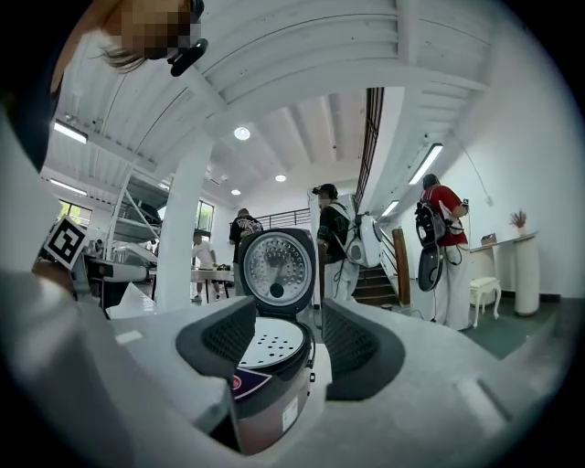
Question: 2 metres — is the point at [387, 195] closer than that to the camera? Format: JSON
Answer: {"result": false}

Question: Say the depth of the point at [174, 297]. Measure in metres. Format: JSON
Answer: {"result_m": 0.90}

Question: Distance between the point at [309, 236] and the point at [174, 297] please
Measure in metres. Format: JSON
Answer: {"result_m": 1.28}

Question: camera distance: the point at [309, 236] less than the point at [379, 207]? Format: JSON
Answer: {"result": true}

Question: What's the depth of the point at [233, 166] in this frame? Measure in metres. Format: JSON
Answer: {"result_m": 5.41}

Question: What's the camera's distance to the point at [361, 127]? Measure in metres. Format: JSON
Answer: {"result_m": 3.84}

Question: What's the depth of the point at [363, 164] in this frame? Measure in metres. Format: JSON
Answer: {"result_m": 3.52}

